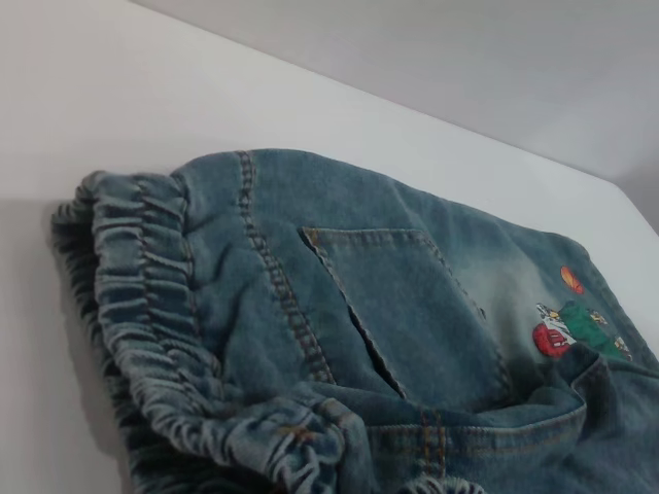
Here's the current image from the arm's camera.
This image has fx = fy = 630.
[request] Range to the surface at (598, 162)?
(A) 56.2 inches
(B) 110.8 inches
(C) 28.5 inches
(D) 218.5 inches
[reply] C
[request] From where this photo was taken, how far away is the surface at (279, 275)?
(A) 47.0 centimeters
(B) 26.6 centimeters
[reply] B
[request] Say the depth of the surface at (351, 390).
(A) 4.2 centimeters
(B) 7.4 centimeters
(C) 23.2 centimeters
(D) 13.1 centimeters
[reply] C
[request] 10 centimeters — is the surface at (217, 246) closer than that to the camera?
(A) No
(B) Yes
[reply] A
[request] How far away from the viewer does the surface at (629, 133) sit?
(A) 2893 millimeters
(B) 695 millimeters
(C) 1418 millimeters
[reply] B
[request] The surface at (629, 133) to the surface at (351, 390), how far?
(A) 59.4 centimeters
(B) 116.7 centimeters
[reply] A
